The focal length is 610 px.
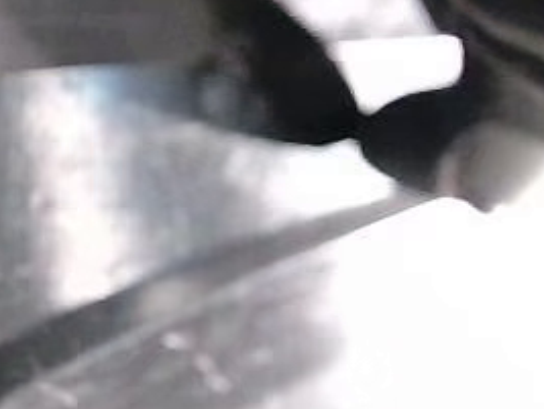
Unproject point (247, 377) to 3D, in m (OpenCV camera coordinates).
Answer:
(-0.005, 0.036, 0.130)

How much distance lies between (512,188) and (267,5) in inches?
2.01

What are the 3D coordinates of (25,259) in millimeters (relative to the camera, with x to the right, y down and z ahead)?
(-39, 9, 93)

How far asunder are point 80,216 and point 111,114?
0.018 m

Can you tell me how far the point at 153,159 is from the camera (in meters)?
0.104

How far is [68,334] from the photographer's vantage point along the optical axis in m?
0.101

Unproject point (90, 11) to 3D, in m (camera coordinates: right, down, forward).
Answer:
(-0.028, -0.030, 0.091)

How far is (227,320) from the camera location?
0.123m

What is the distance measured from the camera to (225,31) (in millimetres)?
107

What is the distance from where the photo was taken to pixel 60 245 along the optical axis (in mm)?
96

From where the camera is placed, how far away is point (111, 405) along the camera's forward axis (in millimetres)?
109

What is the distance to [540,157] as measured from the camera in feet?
0.331

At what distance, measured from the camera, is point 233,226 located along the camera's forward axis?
119mm

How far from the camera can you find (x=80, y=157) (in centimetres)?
9.5

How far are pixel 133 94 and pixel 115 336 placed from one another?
43 mm
